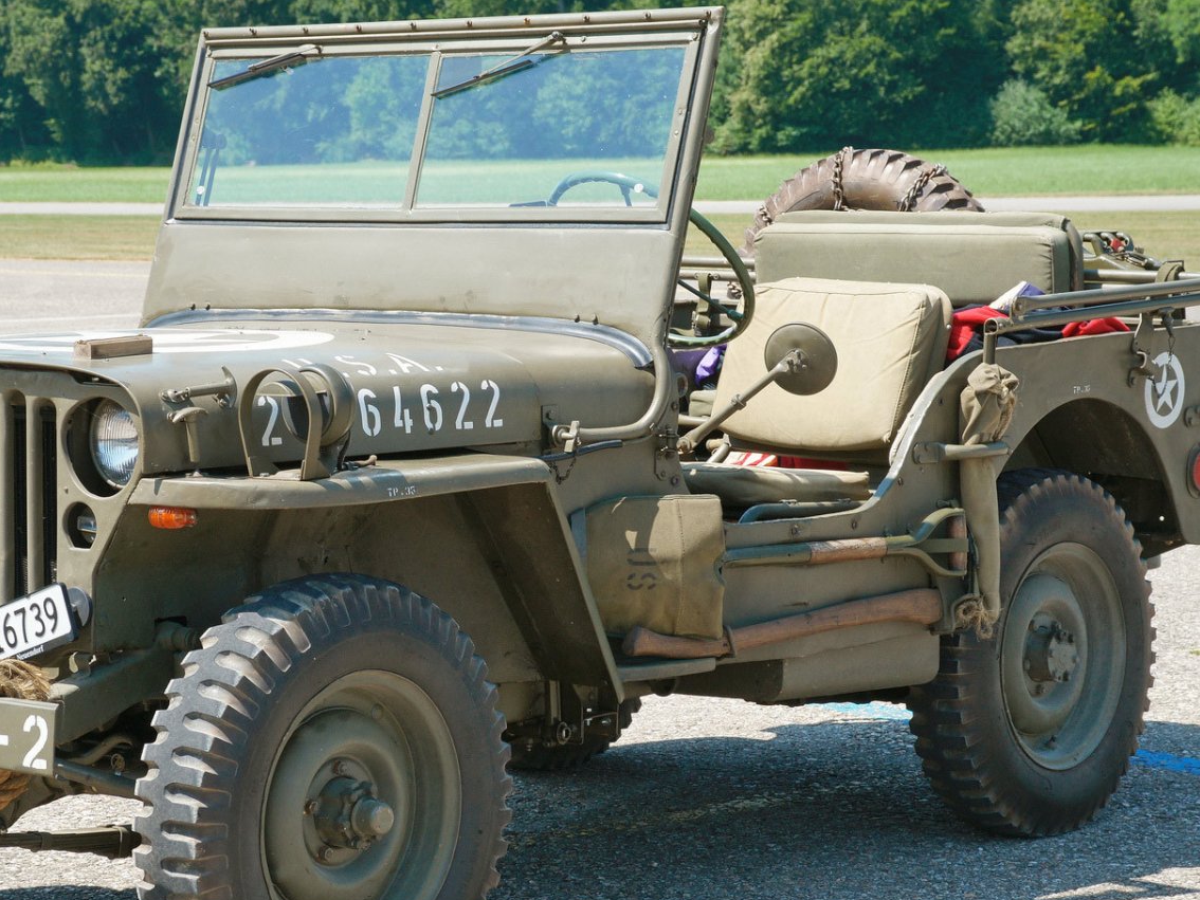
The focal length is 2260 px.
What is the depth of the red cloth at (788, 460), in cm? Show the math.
Opposite edges: (726, 458), (850, 462)
Actual span ≈ 34.6 cm
Apparent span = √((850 - 726)² + (462 - 458)²) = 124 px
Depth = focal length · actual span / apparent span = 2260 · 34.6 / 124 = 630.6 cm
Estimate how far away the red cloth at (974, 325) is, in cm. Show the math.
Opposite edges: (946, 358), (1004, 311)
Actual span ≈ 20.7 cm
Apparent span = √((1004 - 946)² + (358 - 311)²) = 75 px
Depth = focal length · actual span / apparent span = 2260 · 20.7 / 75 = 623.8 cm
